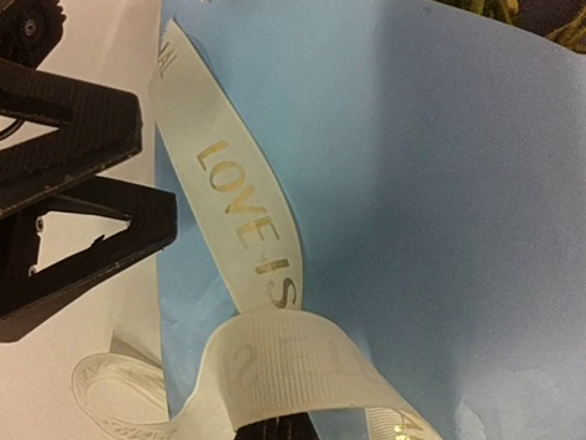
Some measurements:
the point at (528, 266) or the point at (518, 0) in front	point at (528, 266)
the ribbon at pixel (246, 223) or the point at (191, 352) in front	ribbon at pixel (246, 223)
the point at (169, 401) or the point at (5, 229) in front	point at (5, 229)
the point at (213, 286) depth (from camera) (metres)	0.146
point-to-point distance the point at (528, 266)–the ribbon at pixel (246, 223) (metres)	0.079
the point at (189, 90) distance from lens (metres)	0.142
